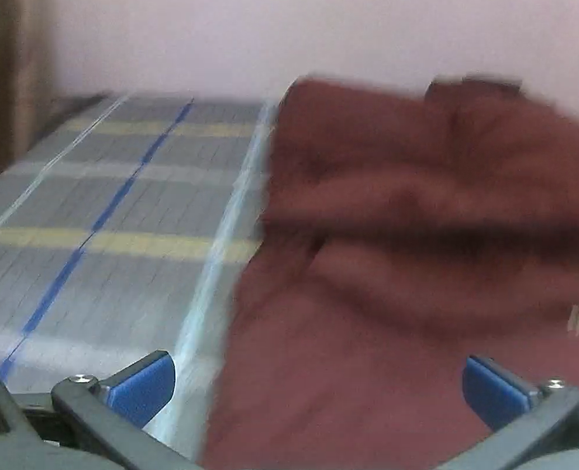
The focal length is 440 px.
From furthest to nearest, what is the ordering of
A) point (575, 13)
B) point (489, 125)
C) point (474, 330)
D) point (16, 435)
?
point (575, 13)
point (489, 125)
point (474, 330)
point (16, 435)

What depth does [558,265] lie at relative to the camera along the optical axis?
0.27 m

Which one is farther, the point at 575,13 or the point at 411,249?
the point at 575,13

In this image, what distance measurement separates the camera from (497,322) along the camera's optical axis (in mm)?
249

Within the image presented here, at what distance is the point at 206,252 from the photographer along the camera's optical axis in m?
0.31

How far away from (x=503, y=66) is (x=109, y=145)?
1.677ft

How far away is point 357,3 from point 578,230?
15.68 inches

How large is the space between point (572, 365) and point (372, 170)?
189 millimetres

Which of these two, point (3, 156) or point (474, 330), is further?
point (3, 156)

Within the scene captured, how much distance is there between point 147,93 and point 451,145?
44.5cm

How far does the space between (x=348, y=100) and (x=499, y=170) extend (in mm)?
140

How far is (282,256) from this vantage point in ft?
0.97

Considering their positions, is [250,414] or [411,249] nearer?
[250,414]

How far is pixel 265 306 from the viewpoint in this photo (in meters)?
0.26

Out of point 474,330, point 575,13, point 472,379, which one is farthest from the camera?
point 575,13

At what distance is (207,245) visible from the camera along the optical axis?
316 mm

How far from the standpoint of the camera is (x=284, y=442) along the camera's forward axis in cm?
17.8

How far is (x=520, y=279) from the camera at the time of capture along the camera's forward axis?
0.883 ft

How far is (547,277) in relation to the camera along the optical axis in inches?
10.47

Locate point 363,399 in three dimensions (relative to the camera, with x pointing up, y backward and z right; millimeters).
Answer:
(-79, -199, 35)

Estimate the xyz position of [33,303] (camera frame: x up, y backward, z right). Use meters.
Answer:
(-0.043, -0.253, -0.171)

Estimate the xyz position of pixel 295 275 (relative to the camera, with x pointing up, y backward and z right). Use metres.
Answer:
(-0.026, -0.281, 0.004)

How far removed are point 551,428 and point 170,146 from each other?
17.51 inches
